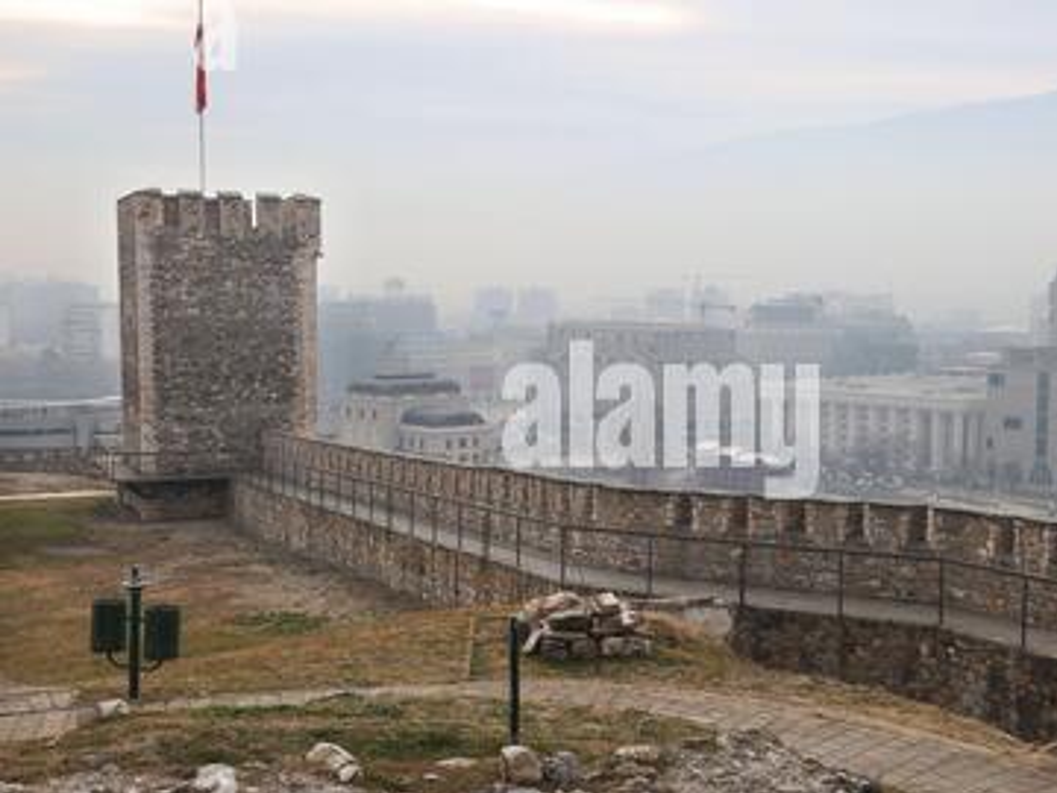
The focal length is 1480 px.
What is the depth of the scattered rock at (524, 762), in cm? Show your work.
Opposite edges: (500, 764), (541, 764)
True span ~ 21.1 cm
Apparent span = 541 - 500 = 41 px
Distance = focal length * true span / apparent span = 1480 * 21.1 / 41 = 761.7 cm
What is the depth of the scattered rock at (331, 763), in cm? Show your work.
Opposite edges: (312, 746), (359, 777)
True span ~ 29.7 cm
Apparent span = sqrt((359 - 312)**2 + (777 - 746)**2) = 56 px
Distance = focal length * true span / apparent span = 1480 * 29.7 / 56 = 784.9 cm
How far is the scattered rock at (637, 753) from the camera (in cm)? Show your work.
Opposite edges: (614, 753), (660, 753)
True span ~ 25.6 cm
Apparent span = 660 - 614 = 46 px
Distance = focal length * true span / apparent span = 1480 * 25.6 / 46 = 823.7 cm
